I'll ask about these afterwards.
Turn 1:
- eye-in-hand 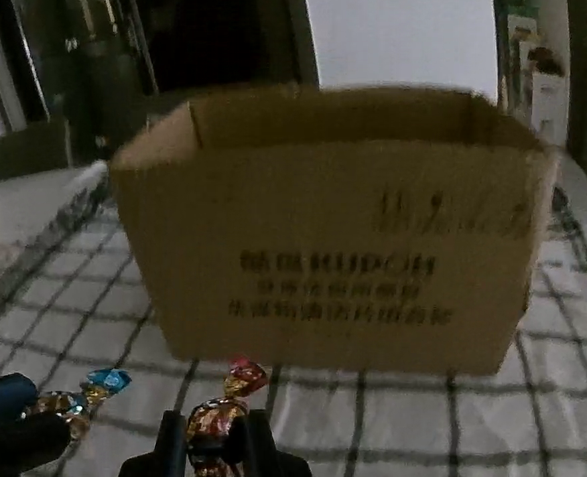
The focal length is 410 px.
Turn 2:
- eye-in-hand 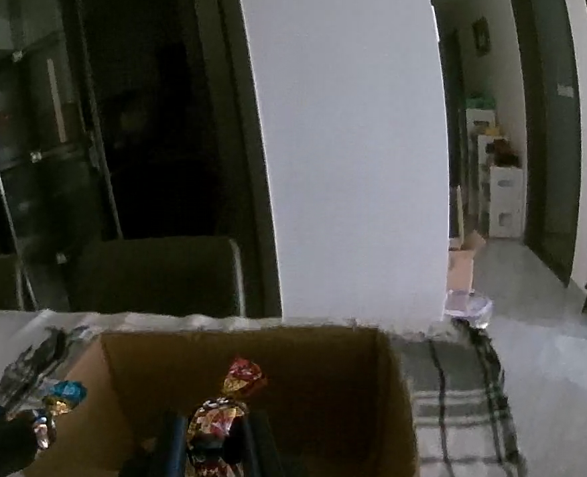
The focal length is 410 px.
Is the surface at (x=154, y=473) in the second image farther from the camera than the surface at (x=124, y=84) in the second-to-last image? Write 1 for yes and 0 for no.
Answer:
0
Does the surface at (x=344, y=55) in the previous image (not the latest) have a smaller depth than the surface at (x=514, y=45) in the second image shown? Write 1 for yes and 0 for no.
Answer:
1
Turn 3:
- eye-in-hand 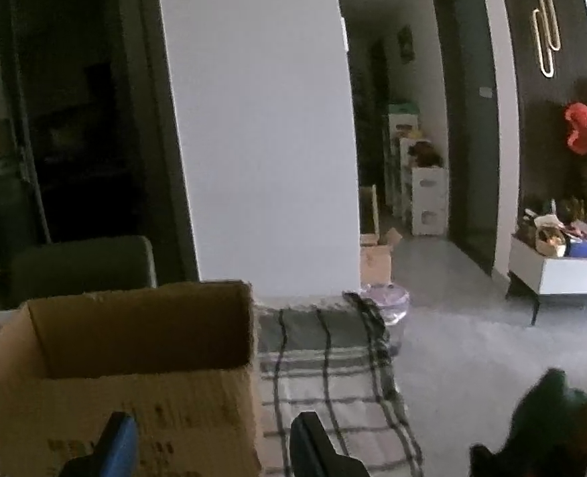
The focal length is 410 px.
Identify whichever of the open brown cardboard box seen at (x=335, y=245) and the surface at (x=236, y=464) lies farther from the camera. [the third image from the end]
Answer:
open brown cardboard box seen at (x=335, y=245)
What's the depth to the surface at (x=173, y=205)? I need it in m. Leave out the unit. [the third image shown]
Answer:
1.446
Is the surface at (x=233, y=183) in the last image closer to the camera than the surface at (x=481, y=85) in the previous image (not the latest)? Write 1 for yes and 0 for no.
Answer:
1
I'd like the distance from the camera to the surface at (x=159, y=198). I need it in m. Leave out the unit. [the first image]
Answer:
0.204
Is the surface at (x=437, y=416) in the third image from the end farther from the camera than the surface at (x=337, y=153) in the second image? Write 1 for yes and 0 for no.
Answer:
0
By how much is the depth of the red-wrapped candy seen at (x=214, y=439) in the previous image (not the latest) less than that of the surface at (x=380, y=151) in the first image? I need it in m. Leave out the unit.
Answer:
0.073
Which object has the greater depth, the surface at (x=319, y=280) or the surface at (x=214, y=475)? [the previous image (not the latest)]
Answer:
surface at (x=319, y=280)
